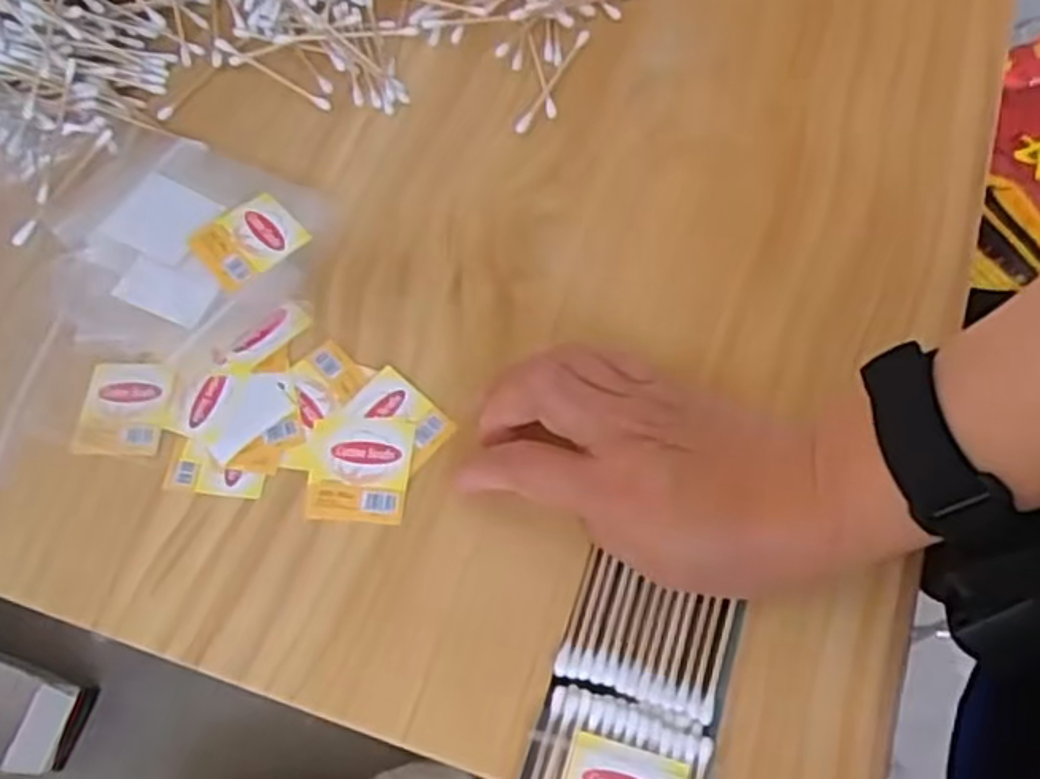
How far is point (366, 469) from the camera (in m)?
0.378
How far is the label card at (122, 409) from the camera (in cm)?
40.1
